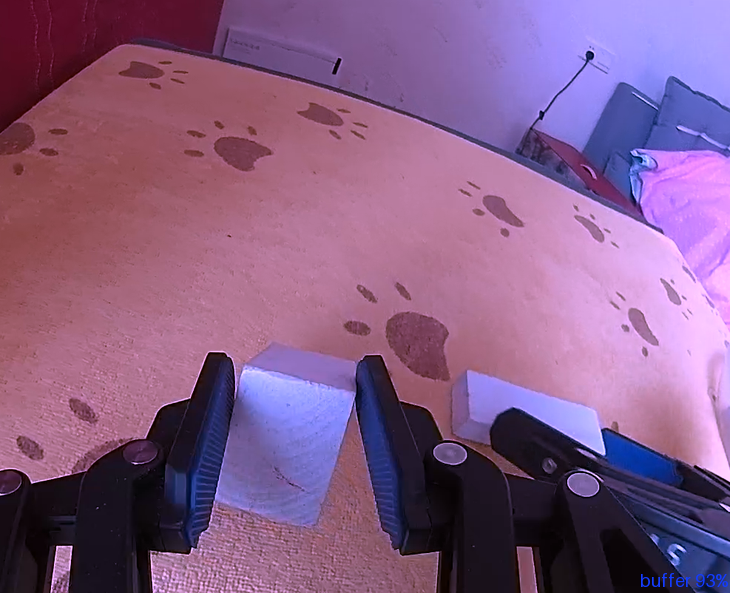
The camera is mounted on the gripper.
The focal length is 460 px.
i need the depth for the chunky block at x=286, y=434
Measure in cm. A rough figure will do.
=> Maybe 11 cm.
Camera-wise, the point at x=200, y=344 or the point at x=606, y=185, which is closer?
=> The point at x=200, y=344 is closer to the camera.
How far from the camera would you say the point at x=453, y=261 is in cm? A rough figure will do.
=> Approximately 29 cm.
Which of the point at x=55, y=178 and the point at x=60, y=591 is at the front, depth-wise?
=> The nearer one is the point at x=60, y=591.
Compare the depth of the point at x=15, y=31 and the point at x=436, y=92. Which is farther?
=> It would be the point at x=436, y=92.
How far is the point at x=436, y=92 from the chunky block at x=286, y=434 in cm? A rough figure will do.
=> Best guess: 162 cm.
